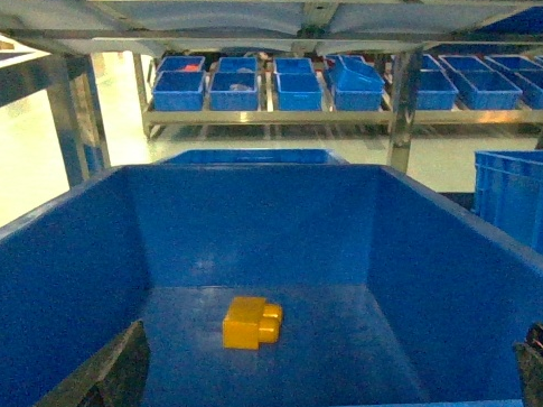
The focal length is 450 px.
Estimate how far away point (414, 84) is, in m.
0.92
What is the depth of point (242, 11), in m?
0.53
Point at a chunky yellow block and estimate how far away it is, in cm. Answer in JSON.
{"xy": [253, 321], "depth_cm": 48.2}
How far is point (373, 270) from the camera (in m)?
0.60
